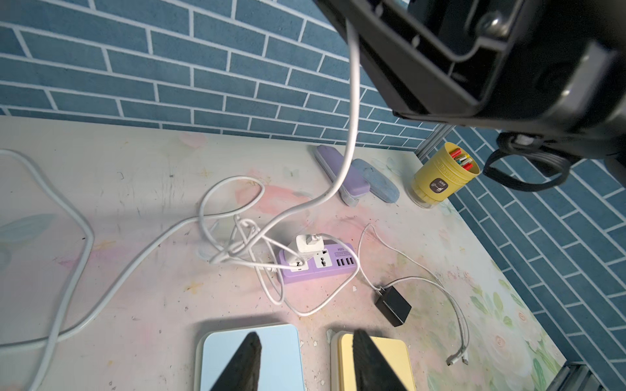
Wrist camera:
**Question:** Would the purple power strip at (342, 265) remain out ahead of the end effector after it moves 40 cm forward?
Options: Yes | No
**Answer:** No

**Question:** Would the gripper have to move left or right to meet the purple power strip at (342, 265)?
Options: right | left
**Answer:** right

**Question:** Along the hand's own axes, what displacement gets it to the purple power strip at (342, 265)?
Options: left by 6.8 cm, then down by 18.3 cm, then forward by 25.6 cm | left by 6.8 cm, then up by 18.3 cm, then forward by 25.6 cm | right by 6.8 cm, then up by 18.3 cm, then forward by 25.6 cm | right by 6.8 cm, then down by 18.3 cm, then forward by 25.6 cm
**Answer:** right by 6.8 cm, then down by 18.3 cm, then forward by 25.6 cm

